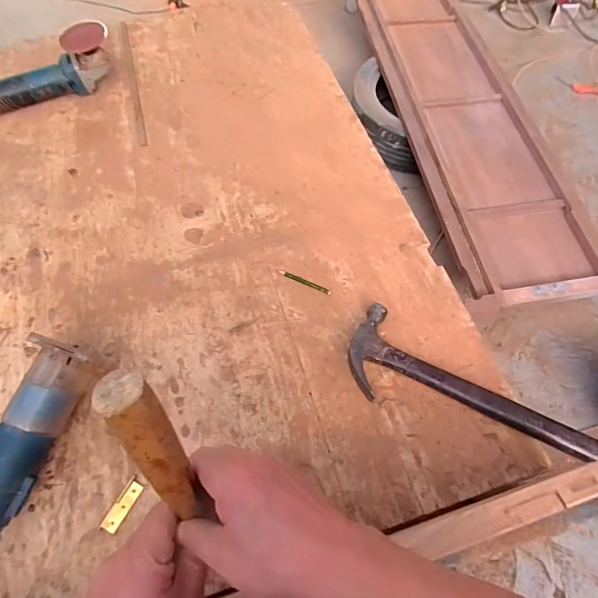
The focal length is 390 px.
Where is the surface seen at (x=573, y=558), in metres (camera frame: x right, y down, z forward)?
(0.752, 0.710, 1.054)

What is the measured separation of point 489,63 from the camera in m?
1.545

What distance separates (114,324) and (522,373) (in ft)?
4.035

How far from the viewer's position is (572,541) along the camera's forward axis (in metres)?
1.072

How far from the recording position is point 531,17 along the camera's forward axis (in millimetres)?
2007

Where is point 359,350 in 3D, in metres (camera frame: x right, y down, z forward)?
(0.085, 0.072, 0.543)

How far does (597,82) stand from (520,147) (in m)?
0.822

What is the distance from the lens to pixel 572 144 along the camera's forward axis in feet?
5.536

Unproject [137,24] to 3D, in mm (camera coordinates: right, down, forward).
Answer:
(-395, -675, 945)

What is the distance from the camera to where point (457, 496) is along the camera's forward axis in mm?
485

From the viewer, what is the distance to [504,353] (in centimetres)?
129.8

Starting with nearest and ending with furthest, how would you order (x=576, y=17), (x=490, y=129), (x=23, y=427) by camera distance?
(x=23, y=427) → (x=490, y=129) → (x=576, y=17)

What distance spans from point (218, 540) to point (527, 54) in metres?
2.450

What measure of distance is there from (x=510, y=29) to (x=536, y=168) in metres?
1.159

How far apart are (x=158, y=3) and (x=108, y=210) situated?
2298mm

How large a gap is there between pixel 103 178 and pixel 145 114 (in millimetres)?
181

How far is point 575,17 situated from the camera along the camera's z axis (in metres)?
1.964

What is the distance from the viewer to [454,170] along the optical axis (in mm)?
1400

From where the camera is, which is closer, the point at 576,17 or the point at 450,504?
the point at 450,504

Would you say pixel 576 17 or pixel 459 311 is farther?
pixel 576 17

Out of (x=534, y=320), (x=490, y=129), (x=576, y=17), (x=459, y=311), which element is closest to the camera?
(x=459, y=311)

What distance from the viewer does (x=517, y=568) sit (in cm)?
104.4

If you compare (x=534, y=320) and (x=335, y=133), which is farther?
(x=534, y=320)
